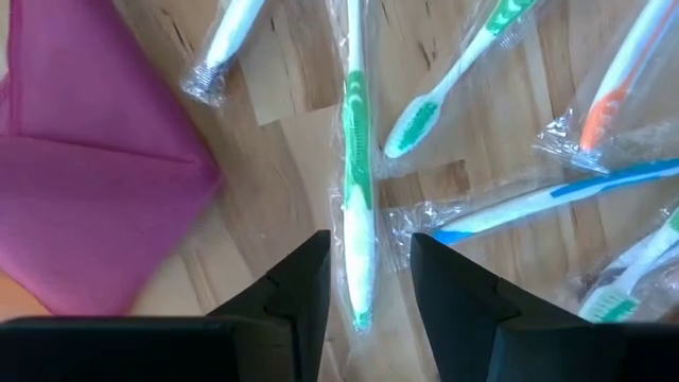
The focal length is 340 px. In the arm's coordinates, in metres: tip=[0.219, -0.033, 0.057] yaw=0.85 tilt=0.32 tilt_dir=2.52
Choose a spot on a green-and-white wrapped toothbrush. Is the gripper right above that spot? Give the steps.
Green-and-white wrapped toothbrush: pixel (355, 192)
Where the gripper would land: (367, 231)
Error right in the picture ≈ -0.005 m
Error up in the picture ≈ 0.018 m
Picture right, in the arm's axes = (cos(yaw), sin(yaw)) = (cos(0.85), sin(0.85)) = (0.660, 0.751)
Picture up, in the arm's axes = (-sin(yaw), cos(yaw)) = (-0.751, 0.660)
Move = error right * picture right + error up * picture up = -0.005 * (0.660, 0.751) + 0.018 * (-0.751, 0.660) = (-0.017, 0.008) m
Goal = tip + move = (0.219, -0.033) + (-0.017, 0.008) = (0.202, -0.025) m
Length of the move = sqrt((-0.017)^2 + 0.008^2) = 0.019 m
Lined up (within 0.02 m)? 0.019 < 0.02, so yes
